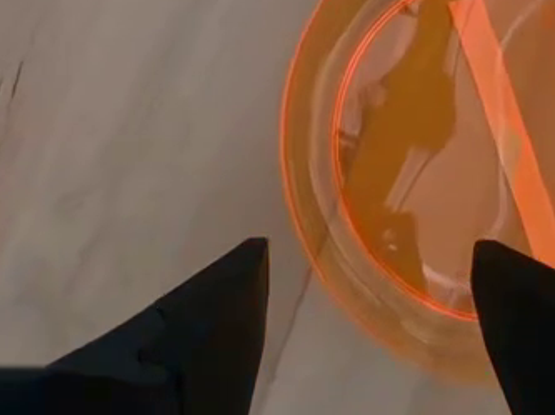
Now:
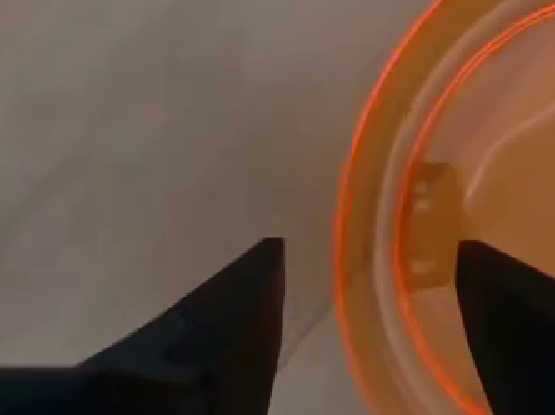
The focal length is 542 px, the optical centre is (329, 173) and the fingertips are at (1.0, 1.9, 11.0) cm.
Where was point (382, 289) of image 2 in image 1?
[346, 247]
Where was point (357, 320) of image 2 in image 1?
[336, 277]
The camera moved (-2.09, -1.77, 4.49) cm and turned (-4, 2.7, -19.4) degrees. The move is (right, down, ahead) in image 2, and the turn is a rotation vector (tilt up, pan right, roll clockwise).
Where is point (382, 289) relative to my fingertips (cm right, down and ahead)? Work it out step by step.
Match in image 1: (346, 247)
Lens distortion: small
With the camera's turn undone = (346, 247) rotated by (4, -2.7, 19.4) degrees = (302, 207)
Parallax in y = 207 − 289 = -82 px
Pixels from centre = 207 − 173 = 34 px
Depth = (focal length × move down − pixels from centre × move ahead) / parallax = (542 × (-1.77) − 34 × 4.49) / (-82) = (-959.34 − 152.66) / (-82) = -1112 / (-82) = 13.6 cm
Right of the camera = (x − centre x) × depth / focal length = (382 − 329) × 13.6 / 542 = 1.3 cm
Down from the camera = (y − centre y) × depth / focal length = (289 − 173) × 13.6 / 542 = 2.9 cm
From the fingertips = (right, down, depth) − fingertips = (1.3, 2.9, 13.6) − (1.0, 1.9, 11.0) = (0.3, 1.0, 2.6) cm
If I closed now, would that point be between the fingertips? no
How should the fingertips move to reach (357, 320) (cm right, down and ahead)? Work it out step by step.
Match in image 1: (336, 277)
Lens distortion: small
With the camera's turn undone = (336, 277) rotated by (4, -2.7, 19.4) degrees = (283, 231)
Parallax in y = 231 − 320 = -89 px
Pixels from centre = 231 − 173 = 58 px
Depth = (focal length × move down − pixels from centre × move ahead) / parallax = (542 × (-1.77) − 58 × 4.49) / (-89) = (-959.34 − 260.42) / (-89) = -1219.76 / (-89) = 13.7 cm
Right of the camera = (x − centre x) × depth / focal length = (357 − 329) × 13.7 / 542 = 0.7 cm
Down from the camera = (y − centre y) × depth / focal length = (320 − 173) × 13.7 / 542 = 3.7 cm
From the fingertips = (right, down, depth) − fingertips = (0.7, 3.7, 13.7) − (1.0, 1.9, 11.0) = (-0.3, 1.8, 2.7) cm
If I closed now, would that point be between the fingertips? no
